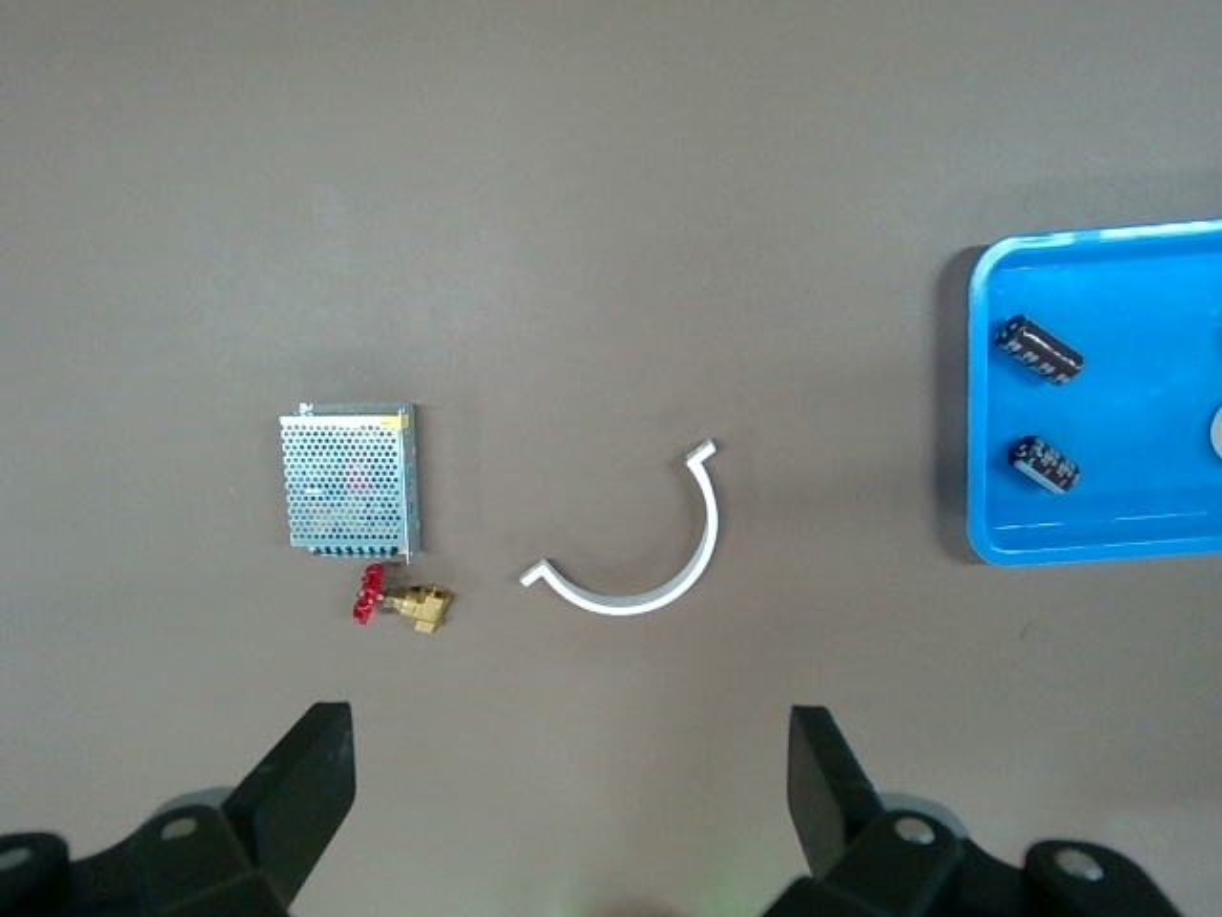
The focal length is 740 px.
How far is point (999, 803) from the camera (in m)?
0.68
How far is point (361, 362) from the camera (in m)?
0.62
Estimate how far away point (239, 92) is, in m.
0.58
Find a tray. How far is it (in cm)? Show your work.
Location: (1091, 543)
Edges: (1093, 230), (1093, 560)
Apparent size = 560 - 230 = 330 px
Physical size ≈ 26.3 cm
Depth = focal length × physical size / apparent size = 740 × 26.3 / 330 = 59.0 cm
